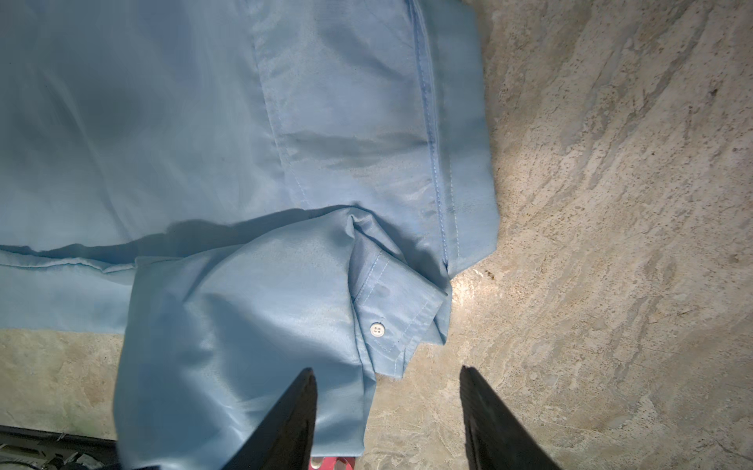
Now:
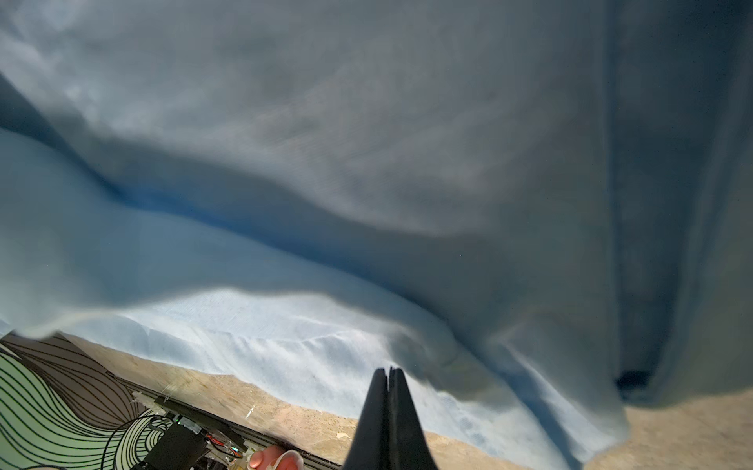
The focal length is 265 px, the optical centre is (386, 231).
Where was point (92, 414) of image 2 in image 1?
out of view
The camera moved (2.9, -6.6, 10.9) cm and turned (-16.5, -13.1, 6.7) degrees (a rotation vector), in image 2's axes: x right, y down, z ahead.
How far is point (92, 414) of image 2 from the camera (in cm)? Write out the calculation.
Match in image 1: out of view, so can't triangulate
Depth ≈ 55.4 cm
